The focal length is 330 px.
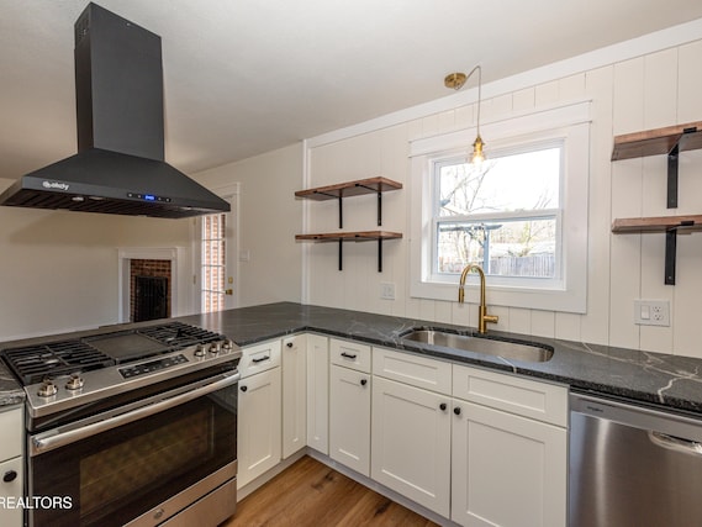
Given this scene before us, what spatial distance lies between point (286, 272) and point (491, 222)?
1.85m

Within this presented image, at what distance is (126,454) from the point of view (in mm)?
1268

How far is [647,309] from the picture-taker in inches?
60.6

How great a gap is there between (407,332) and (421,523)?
95cm

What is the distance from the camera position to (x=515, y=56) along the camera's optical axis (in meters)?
1.71

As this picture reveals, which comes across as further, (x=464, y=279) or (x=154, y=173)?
(x=464, y=279)

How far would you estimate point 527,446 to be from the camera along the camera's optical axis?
4.42 ft

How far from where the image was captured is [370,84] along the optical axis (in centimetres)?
201

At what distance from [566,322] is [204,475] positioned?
1.94 m

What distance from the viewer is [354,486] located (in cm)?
194

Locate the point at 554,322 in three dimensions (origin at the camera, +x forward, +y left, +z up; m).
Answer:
(1.78, -1.10, -0.32)

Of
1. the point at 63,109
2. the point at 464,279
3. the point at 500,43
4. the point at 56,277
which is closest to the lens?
the point at 500,43

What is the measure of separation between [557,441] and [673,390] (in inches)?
16.7

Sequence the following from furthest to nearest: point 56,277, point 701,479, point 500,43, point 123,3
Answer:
point 56,277
point 500,43
point 123,3
point 701,479

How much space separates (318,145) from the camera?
283cm

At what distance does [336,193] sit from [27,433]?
2.05 m

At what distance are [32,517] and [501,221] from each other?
240cm

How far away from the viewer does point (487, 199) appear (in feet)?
6.87

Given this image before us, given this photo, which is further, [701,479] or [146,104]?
[146,104]

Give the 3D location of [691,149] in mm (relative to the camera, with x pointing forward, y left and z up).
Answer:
(1439, -1498, 498)

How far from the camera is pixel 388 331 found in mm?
1955

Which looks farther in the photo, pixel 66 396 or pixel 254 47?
pixel 254 47

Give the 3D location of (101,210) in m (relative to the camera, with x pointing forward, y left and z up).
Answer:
(1.74, 1.29, 0.27)
